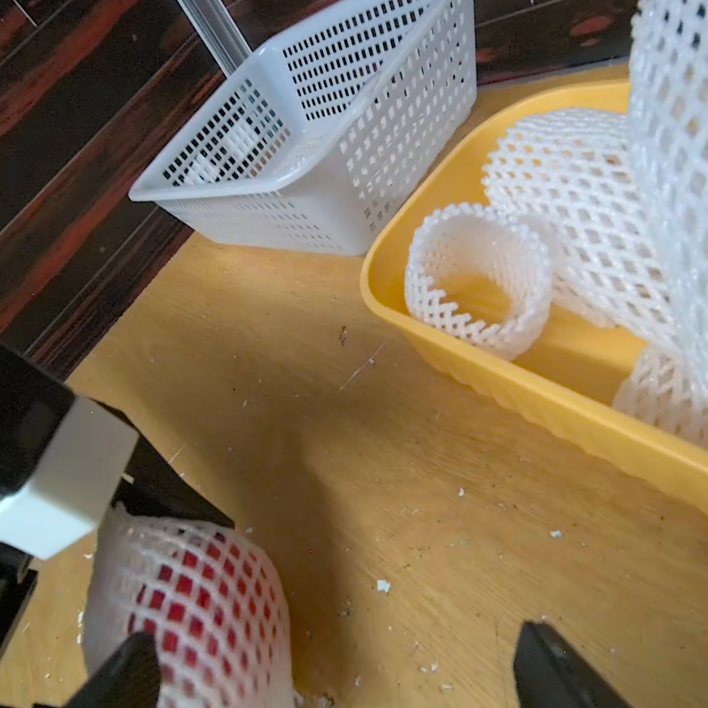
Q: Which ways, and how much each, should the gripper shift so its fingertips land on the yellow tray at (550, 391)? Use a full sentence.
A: The fingertips need to go 3.2 inches to the right, 0.2 inches up and 3.8 inches forward.
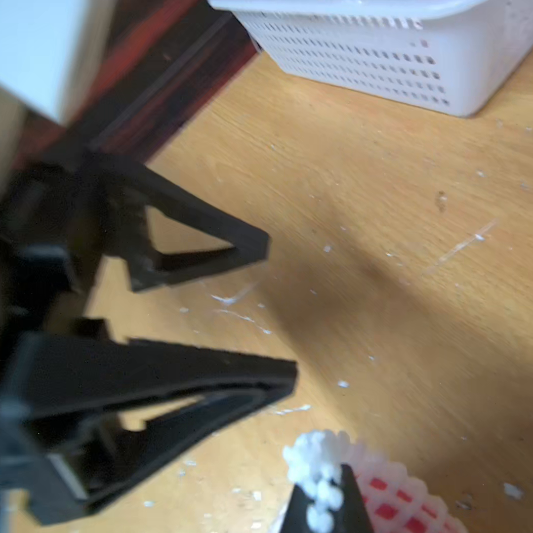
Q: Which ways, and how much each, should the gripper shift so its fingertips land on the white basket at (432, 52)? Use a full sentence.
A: The fingertips need to go 3.1 inches to the right, 4.8 inches up and 8.4 inches forward.
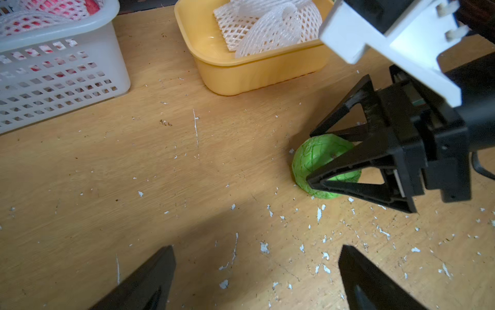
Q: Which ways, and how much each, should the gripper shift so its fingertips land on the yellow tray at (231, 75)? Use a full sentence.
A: The fingertips need to go 1.2 inches to the left, 2.9 inches up and 7.4 inches forward.
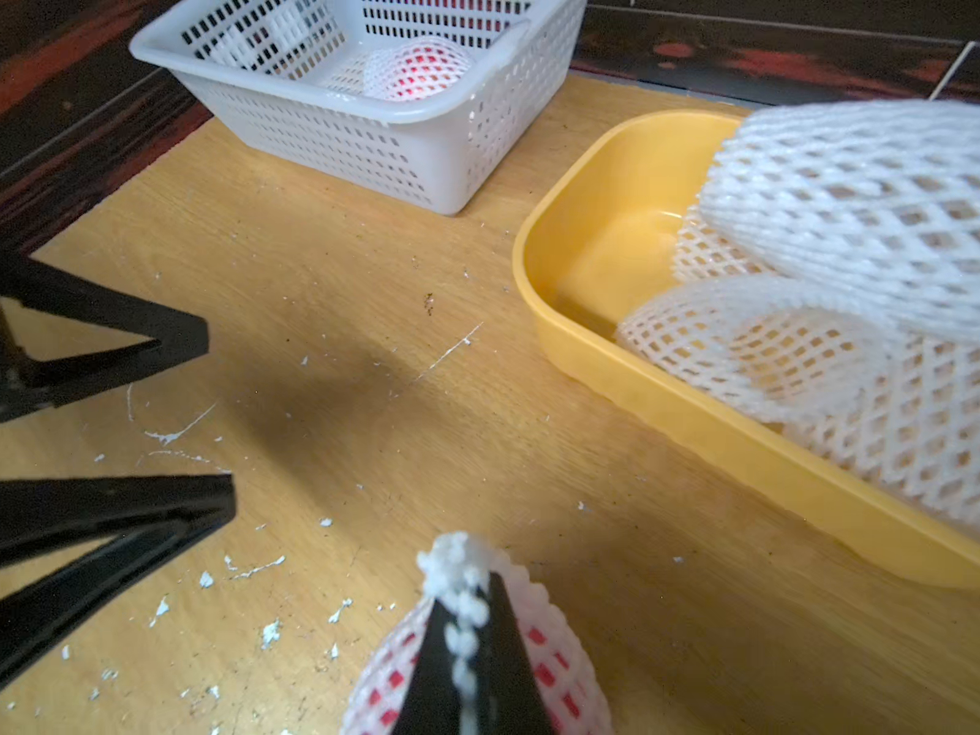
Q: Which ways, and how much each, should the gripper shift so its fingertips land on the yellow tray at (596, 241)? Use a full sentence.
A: The fingertips need to go 3.6 inches to the right, 1.3 inches up and 8.8 inches forward.
